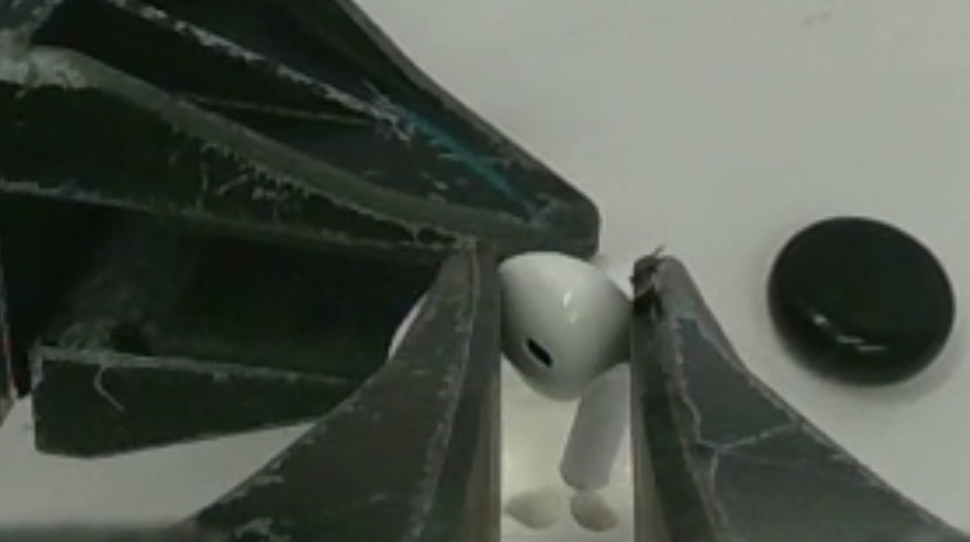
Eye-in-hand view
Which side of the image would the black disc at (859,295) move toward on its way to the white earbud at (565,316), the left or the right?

Left.

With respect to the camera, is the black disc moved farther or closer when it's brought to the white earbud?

Closer.

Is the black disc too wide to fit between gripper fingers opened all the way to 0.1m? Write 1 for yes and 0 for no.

0

